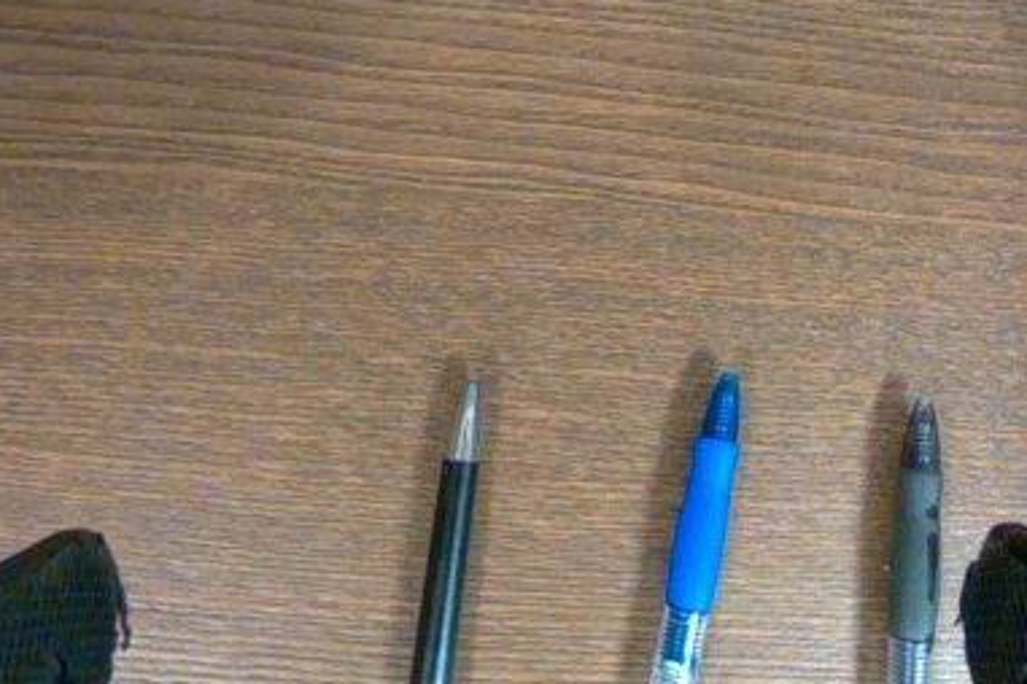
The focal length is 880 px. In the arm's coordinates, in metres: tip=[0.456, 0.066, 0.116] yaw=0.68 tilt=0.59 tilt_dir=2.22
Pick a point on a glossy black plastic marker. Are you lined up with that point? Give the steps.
Glossy black plastic marker: at (451, 534)
Where the gripper would land: (540, 468)
Offset right in the picture ~ -0.022 m
Offset up in the picture ~ -0.016 m
Picture right, in the arm's axes = (cos(yaw), sin(yaw)) = (cos(0.68), sin(0.68)) = (0.778, 0.629)
Picture up, in the arm's axes = (-sin(yaw), cos(yaw)) = (-0.629, 0.778)
Move = offset right * picture right + offset up * picture up = -0.022 * (0.778, 0.629) + (-0.016) * (-0.629, 0.778) = (-0.007, -0.026) m
Target = tip + move = (0.456, 0.066) + (-0.007, -0.026) = (0.449, 0.040) m
Distance to move = sqrt((-0.007)**2 + (-0.026)**2) = 0.027 m
Lined up (within 0.02 m)? 0.027 >= 0.02, so no
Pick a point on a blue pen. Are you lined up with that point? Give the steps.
Blue pen: at (702, 529)
Where the gripper would land: (540, 468)
Offset right in the picture ~ 0.038 m
Offset up in the picture ~ -0.013 m
Picture right, in the arm's axes = (cos(yaw), sin(yaw)) = (cos(0.68), sin(0.68)) = (0.778, 0.629)
Picture up, in the arm's axes = (-sin(yaw), cos(yaw)) = (-0.629, 0.778)
Move = offset right * picture right + offset up * picture up = 0.038 * (0.778, 0.629) + (-0.013) * (-0.629, 0.778) = (0.038, 0.014) m
Target = tip + move = (0.456, 0.066) + (0.038, 0.014) = (0.494, 0.080) m
Distance to move = sqrt(0.038**2 + 0.014**2) = 0.040 m
Lined up (within 0.02 m)? 0.040 >= 0.02, so no
